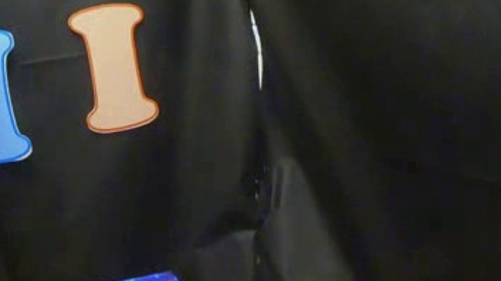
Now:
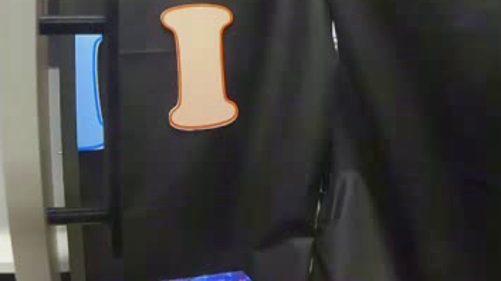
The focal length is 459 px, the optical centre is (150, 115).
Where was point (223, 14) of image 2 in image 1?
[133, 12]
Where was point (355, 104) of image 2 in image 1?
[279, 90]
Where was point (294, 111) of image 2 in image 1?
[221, 103]
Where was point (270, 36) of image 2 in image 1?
[189, 29]
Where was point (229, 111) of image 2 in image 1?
[148, 109]
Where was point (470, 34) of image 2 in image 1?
[382, 5]
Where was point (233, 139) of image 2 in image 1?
[160, 137]
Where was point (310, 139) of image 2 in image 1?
[238, 130]
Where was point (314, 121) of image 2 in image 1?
[240, 111]
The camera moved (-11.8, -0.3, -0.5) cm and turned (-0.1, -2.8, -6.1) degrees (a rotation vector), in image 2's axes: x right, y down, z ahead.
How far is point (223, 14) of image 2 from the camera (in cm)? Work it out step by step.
Match in image 1: (133, 12)
Lens distortion: too large to triangulate
Estimated depth ≈ 93.7 cm
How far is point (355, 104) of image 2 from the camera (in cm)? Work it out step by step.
Match in image 1: (279, 90)
Lens distortion: too large to triangulate
Estimated depth ≈ 89.2 cm
